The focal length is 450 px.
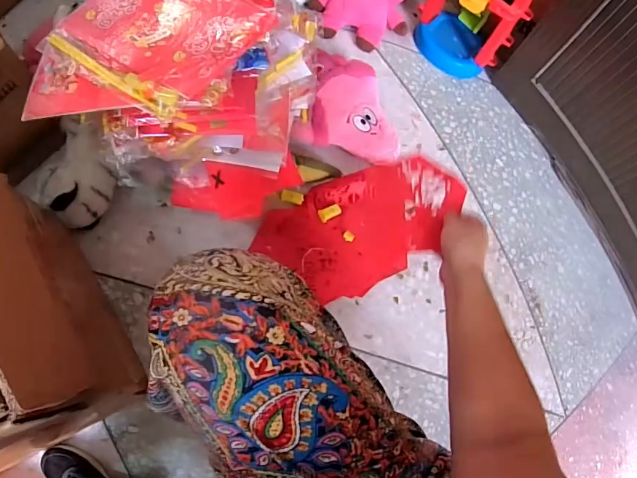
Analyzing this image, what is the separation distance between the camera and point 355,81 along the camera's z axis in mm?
739

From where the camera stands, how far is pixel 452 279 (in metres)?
0.436

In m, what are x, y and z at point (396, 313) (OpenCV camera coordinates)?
(0.131, 0.119, 0.733)

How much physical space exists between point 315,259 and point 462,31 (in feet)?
2.042

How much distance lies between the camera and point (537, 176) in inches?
33.96

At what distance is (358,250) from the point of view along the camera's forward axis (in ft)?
2.330

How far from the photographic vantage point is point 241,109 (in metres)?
0.540

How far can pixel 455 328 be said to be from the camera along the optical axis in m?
0.412

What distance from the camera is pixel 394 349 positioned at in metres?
0.718

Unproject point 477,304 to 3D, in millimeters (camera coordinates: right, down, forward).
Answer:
(153, 54, 405)

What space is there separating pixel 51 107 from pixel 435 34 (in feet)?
2.518

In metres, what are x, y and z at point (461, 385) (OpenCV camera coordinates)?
(0.129, 0.119, 0.363)

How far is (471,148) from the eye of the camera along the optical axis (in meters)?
0.847

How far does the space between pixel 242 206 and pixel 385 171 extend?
258mm

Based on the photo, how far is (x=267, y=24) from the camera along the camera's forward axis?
47.0 cm
